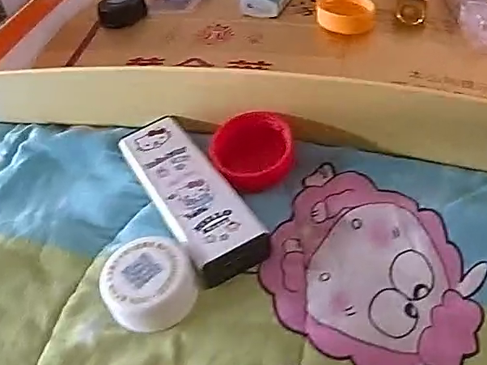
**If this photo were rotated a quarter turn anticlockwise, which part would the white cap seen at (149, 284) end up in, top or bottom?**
bottom

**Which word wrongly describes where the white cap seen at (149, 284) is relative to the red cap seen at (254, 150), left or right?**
right

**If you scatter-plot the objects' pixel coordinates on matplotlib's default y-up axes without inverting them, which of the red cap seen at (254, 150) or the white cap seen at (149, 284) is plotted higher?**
the white cap

